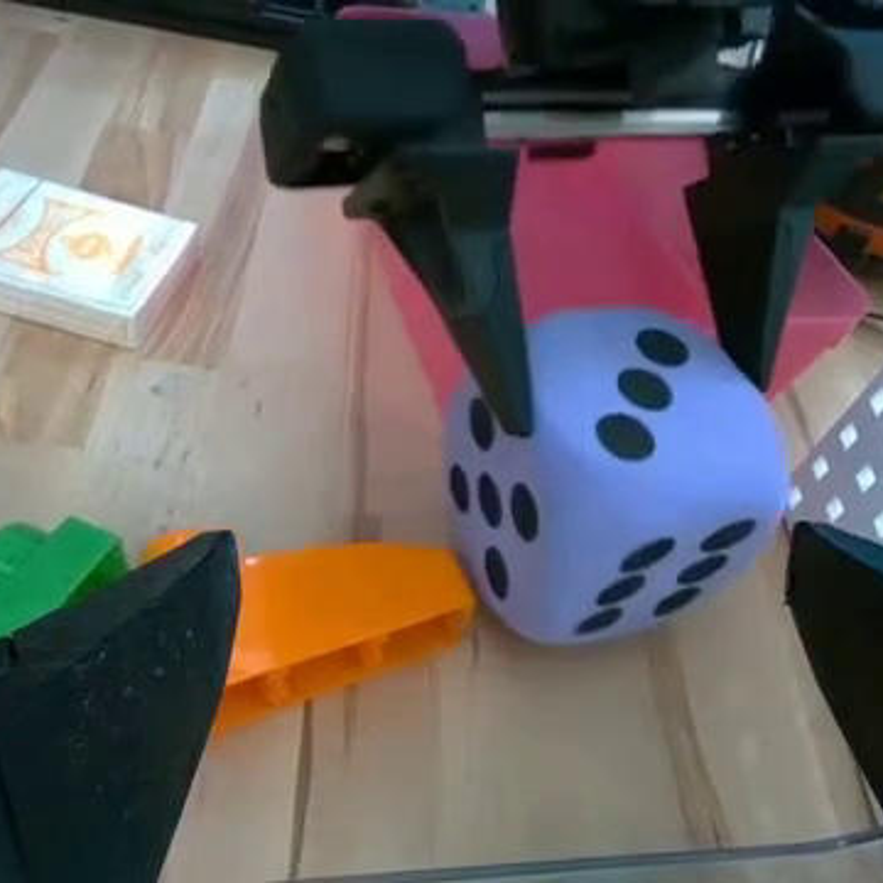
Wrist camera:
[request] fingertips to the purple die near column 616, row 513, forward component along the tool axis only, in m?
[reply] 0.095 m
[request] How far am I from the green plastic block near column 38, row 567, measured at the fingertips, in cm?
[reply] 17.6 cm
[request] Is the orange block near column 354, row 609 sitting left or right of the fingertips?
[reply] Left
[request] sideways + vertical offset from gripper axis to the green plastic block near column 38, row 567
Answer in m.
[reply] 0.130 m to the left / 0.059 m down
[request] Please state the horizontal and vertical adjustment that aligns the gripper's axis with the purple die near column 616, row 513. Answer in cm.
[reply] 3.1 cm to the right / 3.7 cm down
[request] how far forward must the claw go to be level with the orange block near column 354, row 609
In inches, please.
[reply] 4.4 in
